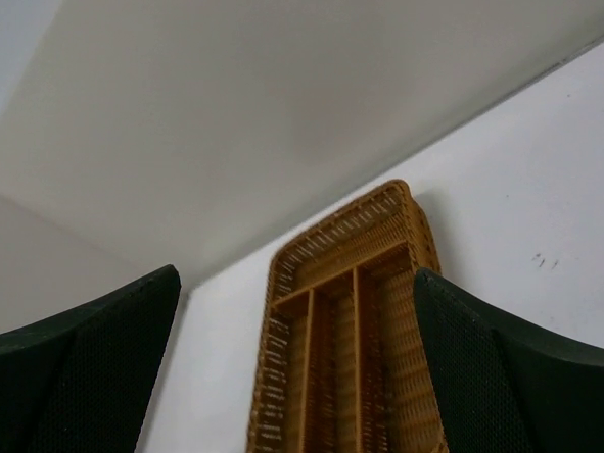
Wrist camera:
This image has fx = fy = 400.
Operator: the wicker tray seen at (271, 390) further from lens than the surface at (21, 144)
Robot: No.
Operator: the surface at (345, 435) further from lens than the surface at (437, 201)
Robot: No.
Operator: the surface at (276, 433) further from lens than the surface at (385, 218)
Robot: No.
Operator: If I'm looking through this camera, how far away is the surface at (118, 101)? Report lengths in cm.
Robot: 68.8
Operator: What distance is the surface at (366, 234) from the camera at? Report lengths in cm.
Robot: 66.2
